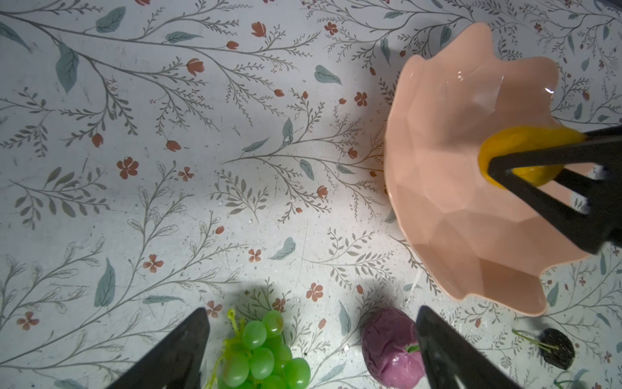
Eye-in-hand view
**Is the purple fruit at pixel [396, 368] on the gripper's line, within 2 inches? Reply YES or NO.**
NO

**What lateral and vertical jog brings the TCP onto the line toward the yellow fruit at pixel [523, 138]?**
You'd go 6.7 inches to the right and 1.9 inches up.

**Tell me the distance from the viewpoint to the yellow fruit at pixel [523, 138].**
The yellow fruit at pixel [523, 138] sits about 6.7 inches away.

**Would the hand remain short of the purple fruit at pixel [396, 368] following a 4 inches forward move along its axis? Reply YES or NO.**
NO

